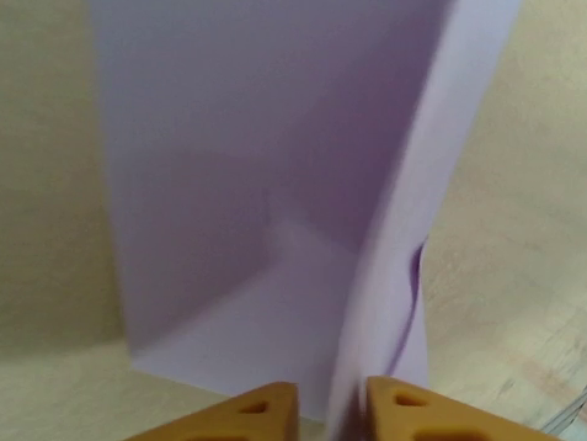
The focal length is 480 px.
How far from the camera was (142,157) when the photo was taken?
3.33 inches

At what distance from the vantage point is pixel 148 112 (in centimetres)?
8.1

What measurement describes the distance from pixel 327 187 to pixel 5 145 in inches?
2.50

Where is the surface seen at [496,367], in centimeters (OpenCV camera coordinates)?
(12.3, 8.9, 28.2)

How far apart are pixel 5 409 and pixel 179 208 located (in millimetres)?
50

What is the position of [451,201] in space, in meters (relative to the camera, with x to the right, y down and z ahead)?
(0.052, -0.006, 0.156)

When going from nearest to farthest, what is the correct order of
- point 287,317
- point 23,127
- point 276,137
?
point 23,127 → point 276,137 → point 287,317

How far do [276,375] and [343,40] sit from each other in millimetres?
90

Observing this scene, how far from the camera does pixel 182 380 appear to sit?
0.12 meters

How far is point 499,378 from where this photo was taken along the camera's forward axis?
299 millimetres

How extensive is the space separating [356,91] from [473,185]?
0.08 m

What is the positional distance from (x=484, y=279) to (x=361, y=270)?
9.8 cm

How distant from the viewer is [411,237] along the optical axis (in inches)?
5.80

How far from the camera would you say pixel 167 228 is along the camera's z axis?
9.4 cm

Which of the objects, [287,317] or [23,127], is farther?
[287,317]

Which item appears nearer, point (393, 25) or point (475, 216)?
point (393, 25)

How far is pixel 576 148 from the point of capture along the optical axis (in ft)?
0.66

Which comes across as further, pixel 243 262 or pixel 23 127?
pixel 243 262

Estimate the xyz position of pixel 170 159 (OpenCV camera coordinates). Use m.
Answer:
(-0.022, -0.011, 0.087)

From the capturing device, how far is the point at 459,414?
72 mm

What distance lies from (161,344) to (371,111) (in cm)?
7.0

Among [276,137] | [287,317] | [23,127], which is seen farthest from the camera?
[287,317]

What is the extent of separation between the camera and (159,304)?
0.10 meters
